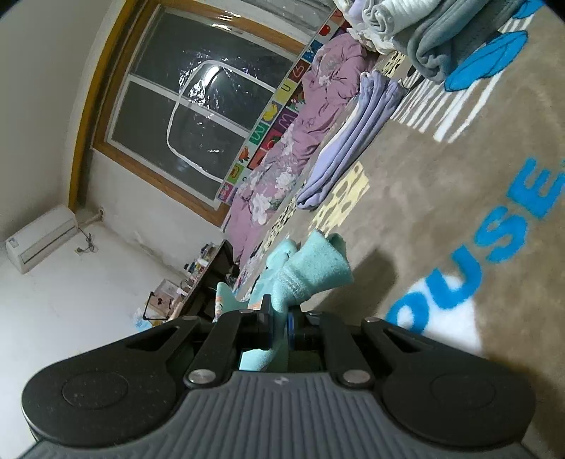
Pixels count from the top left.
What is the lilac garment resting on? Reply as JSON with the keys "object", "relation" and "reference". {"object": "lilac garment", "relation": "on", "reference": "brown patterned bedspread"}
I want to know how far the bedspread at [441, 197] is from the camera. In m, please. 0.14
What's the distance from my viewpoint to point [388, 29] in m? 0.20
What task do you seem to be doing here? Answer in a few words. Folding clothes on a bed
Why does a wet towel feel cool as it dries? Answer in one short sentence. Evaporating water takes heat away from the towel.
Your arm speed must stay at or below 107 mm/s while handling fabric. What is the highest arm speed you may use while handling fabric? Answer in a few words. 107 mm/s
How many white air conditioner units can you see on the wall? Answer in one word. One
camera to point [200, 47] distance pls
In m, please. 1.51
